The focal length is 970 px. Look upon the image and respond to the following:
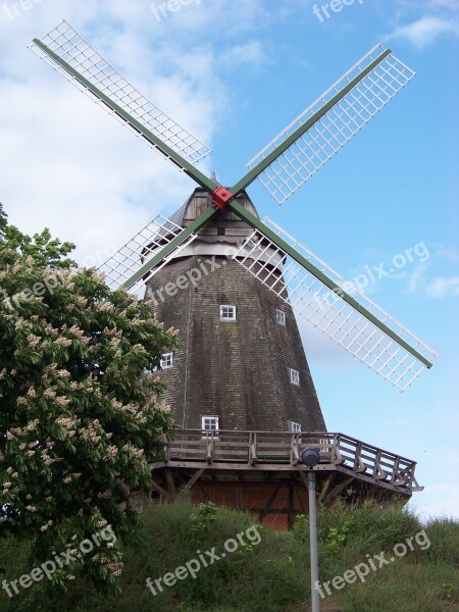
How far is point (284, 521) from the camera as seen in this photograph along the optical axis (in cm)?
2670

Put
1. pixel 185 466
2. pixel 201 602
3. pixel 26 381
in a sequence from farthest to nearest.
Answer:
1. pixel 185 466
2. pixel 201 602
3. pixel 26 381

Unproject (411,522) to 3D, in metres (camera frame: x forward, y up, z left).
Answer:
(24.48, -5.49, -4.61)

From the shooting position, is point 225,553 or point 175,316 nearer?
point 225,553

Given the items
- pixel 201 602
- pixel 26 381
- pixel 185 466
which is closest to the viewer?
pixel 26 381

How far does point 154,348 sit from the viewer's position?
20.3 metres

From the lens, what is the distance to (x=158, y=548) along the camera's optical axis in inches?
888

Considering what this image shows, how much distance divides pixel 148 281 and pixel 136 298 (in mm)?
10459

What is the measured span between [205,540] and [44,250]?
8.04 m

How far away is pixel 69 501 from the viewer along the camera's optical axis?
1803 cm

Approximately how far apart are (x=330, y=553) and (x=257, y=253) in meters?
9.52

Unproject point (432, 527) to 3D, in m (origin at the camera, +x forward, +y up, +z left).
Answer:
(24.89, -5.71, -5.24)

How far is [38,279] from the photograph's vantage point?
60.8ft

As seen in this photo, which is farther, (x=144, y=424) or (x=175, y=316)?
(x=175, y=316)

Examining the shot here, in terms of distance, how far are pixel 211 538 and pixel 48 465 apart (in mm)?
7086

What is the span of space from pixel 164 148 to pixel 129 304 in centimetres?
935

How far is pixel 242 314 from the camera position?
92.9 ft

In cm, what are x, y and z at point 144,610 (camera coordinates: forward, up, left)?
(2014, -634, 177)

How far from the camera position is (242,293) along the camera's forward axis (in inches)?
1129

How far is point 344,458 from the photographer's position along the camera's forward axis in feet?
85.7

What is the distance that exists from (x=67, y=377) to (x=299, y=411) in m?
11.8

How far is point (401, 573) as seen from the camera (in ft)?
73.8

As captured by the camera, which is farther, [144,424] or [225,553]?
[225,553]
